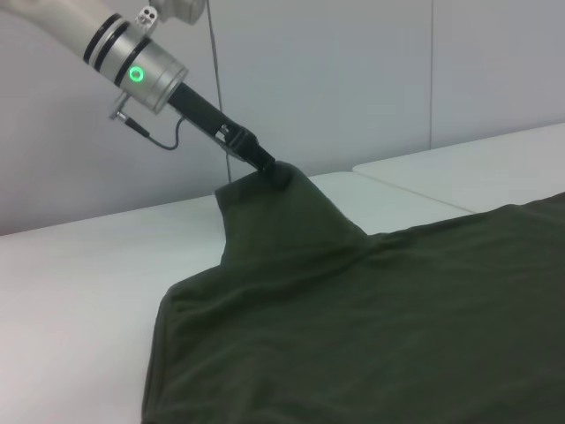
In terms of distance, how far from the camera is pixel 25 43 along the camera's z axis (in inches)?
27.15

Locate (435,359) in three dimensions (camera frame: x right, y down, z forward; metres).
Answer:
(0.099, 0.098, 0.361)

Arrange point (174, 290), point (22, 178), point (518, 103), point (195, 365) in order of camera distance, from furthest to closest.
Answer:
1. point (518, 103)
2. point (22, 178)
3. point (174, 290)
4. point (195, 365)

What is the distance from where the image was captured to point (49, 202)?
0.753 m

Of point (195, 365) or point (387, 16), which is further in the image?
point (387, 16)

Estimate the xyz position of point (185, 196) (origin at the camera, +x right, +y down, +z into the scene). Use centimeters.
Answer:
(-15.8, -2.6, 83.1)

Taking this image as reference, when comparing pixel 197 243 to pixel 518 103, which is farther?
pixel 518 103

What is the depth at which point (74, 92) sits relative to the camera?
2.391 ft

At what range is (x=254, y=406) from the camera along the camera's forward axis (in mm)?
325

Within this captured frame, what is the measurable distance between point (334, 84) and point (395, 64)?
121 mm

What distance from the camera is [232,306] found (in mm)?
448

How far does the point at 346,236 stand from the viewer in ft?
1.788

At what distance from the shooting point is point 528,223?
0.586 metres

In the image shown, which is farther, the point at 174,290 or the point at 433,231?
the point at 433,231

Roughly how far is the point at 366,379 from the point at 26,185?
22.87 inches

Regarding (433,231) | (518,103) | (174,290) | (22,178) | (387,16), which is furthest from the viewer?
(518,103)

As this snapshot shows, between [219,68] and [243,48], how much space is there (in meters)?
0.048

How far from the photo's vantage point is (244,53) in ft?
2.649

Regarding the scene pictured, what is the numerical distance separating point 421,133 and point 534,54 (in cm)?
27.8

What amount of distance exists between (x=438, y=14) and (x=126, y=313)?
2.418 feet

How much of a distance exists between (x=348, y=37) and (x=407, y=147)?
0.760ft

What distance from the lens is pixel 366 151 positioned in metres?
0.944

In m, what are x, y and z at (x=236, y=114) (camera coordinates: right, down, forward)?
(-0.080, -0.153, 0.829)
